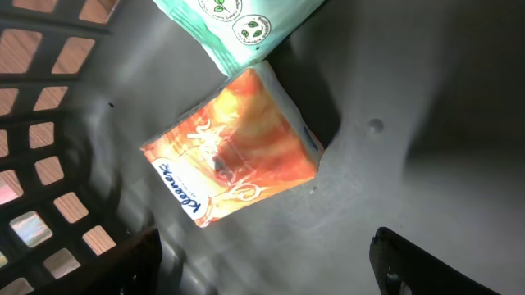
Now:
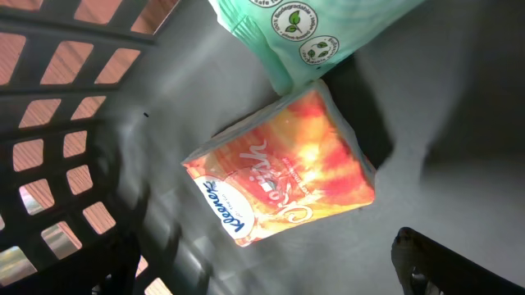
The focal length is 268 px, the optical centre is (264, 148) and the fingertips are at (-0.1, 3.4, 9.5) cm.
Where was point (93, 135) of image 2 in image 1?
[60, 127]
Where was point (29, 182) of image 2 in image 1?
out of view
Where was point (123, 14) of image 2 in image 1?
[68, 2]
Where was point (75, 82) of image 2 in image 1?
[30, 72]
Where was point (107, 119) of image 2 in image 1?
[72, 110]
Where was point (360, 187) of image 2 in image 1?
[301, 162]
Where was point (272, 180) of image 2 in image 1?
[218, 158]
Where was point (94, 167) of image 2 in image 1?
[65, 158]
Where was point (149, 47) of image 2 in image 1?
[103, 35]
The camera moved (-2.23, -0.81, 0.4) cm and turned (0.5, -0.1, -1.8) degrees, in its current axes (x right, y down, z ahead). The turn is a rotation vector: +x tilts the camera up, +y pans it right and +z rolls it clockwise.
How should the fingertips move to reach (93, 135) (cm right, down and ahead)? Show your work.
Same point in image 1: (60, 127)
Lens distortion: small
With the camera's turn undone = (60, 127) rotated by (-0.5, 0.1, 1.8) degrees = (62, 123)
Parallax in x = 62 - 93 = -31 px
Pixels from centre = 62 - 264 = -202 px
Depth = (focal length × move right - pixels from centre × move ahead) / parallax = (268 × (-2.23) - (-202) × 0.4) / (-31) = (-597.64 - (-80.8)) / (-31) = -516.84 / (-31) = 16.7 cm
Right of the camera = (x - centre x) × depth / focal length = (93 - 264) × 16.7 / 268 = -10.7 cm
Down from the camera = (y - centre y) × depth / focal length = (135 - 148) × 16.7 / 268 = -0.8 cm
From the fingertips = (right, down, depth) - fingertips = (-10.7, -0.8, 16.7) - (-0.1, 3.4, 9.5) = (-10.6, -4.2, 7.2) cm
If I closed now, would that point be between the fingertips? no
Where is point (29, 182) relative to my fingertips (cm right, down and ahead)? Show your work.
Same point in image 1: out of view, so can't triangulate
Depth by eye ≈ 14.3 cm
Right of the camera ≈ -12.7 cm
Down from the camera ≈ 1.9 cm
From the fingertips = (right, down, depth) - fingertips = (-12.7, 1.9, 14.3) - (-0.1, 3.4, 9.5) = (-12.6, -1.5, 4.8) cm
If I closed now, would that point be between the fingertips? no
